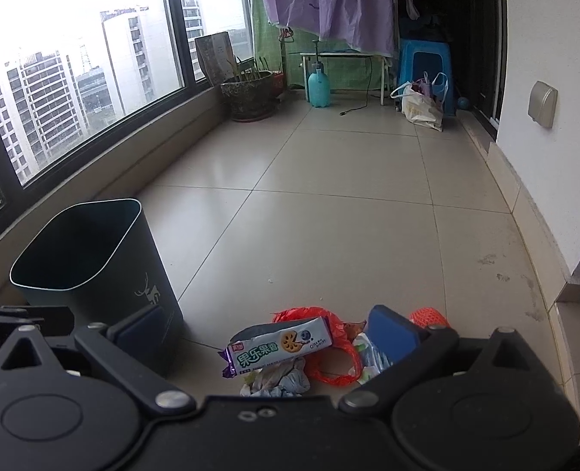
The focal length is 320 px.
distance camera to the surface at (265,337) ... 49 cm
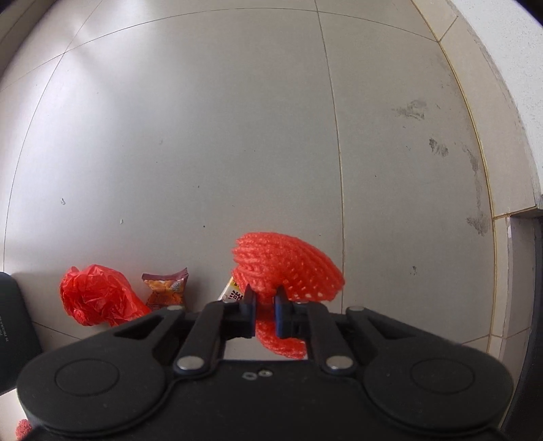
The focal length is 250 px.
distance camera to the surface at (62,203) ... 30 cm
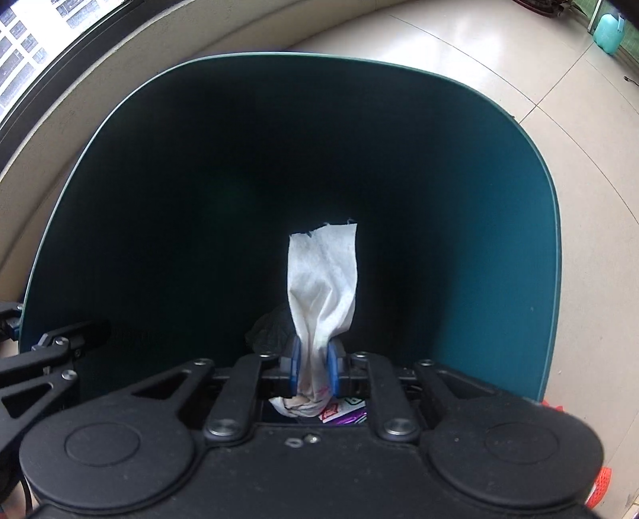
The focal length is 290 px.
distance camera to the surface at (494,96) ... 46 cm
